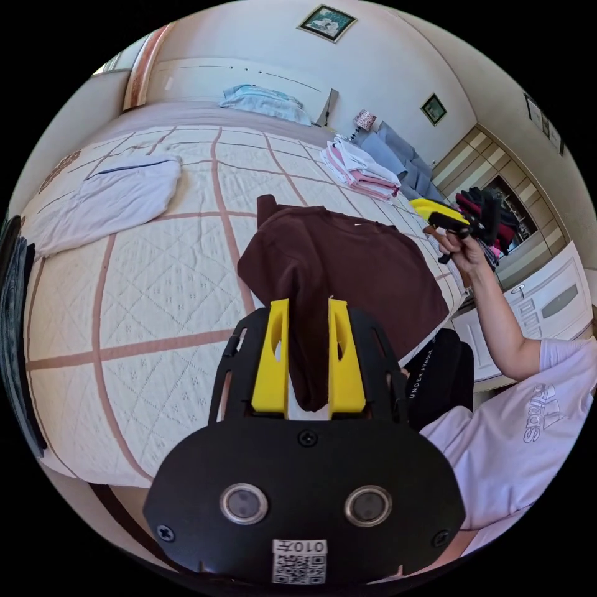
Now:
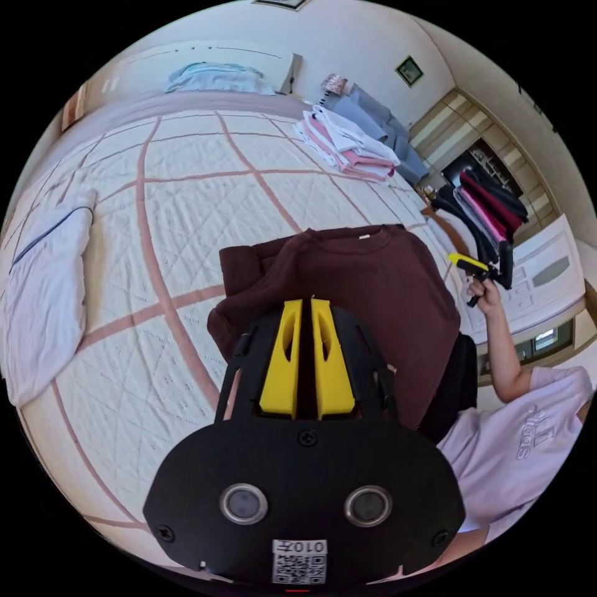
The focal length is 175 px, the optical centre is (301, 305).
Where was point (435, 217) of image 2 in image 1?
[434, 235]
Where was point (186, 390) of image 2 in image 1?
[219, 247]
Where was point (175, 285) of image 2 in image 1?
[230, 207]
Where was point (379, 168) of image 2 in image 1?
[382, 187]
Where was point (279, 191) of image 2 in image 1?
[300, 187]
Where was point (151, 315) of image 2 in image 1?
[212, 215]
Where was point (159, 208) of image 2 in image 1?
[226, 176]
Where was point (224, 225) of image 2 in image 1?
[263, 193]
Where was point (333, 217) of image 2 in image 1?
[334, 207]
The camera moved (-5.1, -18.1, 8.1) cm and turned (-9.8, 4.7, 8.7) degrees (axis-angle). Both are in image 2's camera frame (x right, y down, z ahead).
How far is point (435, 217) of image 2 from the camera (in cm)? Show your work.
In image 1: (434, 235)
Lens distortion: too large to triangulate
Depth by eye ≈ 61.6 cm
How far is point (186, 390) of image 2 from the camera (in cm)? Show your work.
In image 1: (219, 247)
Lens distortion: too large to triangulate
Depth by eye ≈ 12.8 cm
